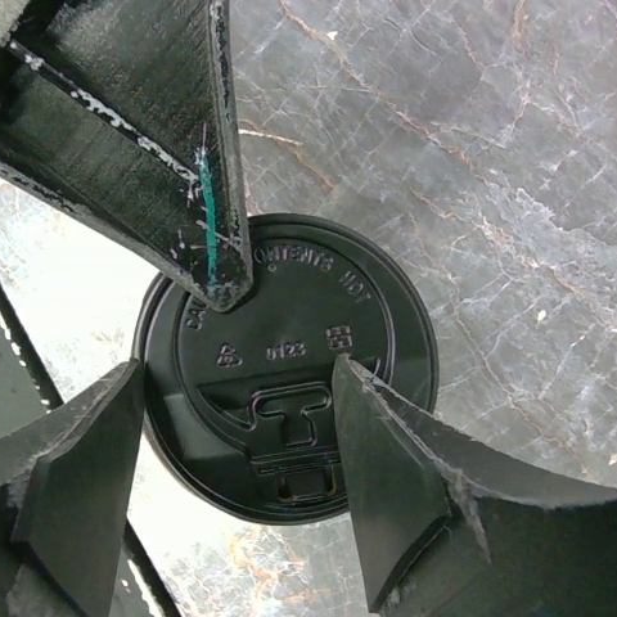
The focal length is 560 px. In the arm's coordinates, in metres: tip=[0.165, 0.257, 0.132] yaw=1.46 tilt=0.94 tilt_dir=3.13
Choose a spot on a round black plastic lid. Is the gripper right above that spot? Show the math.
Round black plastic lid: pixel (239, 363)
Where the gripper would land: (240, 371)
Offset right in the image ≈ 0.000 m
Offset up in the image ≈ 0.002 m
Image right, in the arm's axes = (cos(yaw), sin(yaw)) = (cos(1.46), sin(1.46)) = (0.111, 0.994)
Image up, in the arm's axes = (-sin(yaw), cos(yaw)) = (-0.994, 0.111)
Move = offset right · image right + offset up · image up = 0.000 · (0.111, 0.994) + 0.002 · (-0.994, 0.111) = (-0.002, 0.000) m
Goal = tip + move = (0.165, 0.257) + (-0.002, 0.000) = (0.163, 0.257) m
Length of the move = √((-0.002)² + 0.000²) = 0.002 m
Lined up (within 0.02 m)? 0.002 < 0.02, so yes
